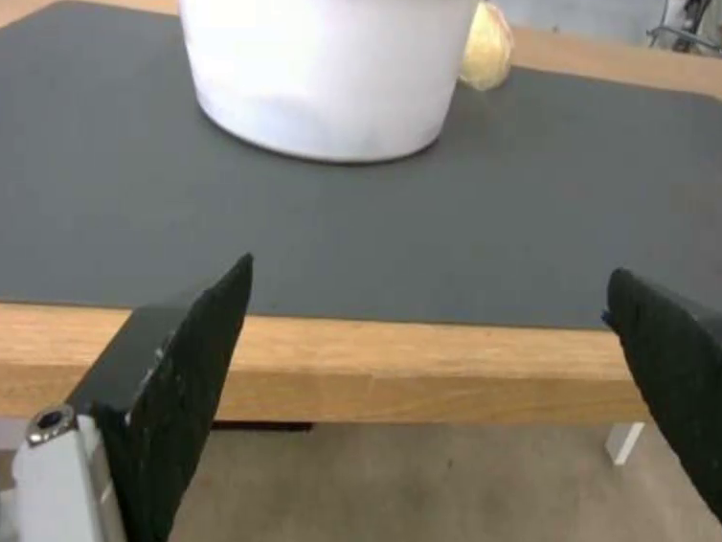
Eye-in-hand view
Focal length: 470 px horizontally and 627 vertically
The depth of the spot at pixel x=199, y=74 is 31.1 cm.
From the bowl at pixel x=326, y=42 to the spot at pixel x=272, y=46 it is 3.1 cm.
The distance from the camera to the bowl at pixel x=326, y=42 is 26.8 cm.
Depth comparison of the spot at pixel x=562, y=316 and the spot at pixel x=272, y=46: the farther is the spot at pixel x=272, y=46.
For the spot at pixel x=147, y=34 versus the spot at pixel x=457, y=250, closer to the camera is the spot at pixel x=457, y=250.
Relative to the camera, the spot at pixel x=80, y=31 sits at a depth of 43.9 cm.
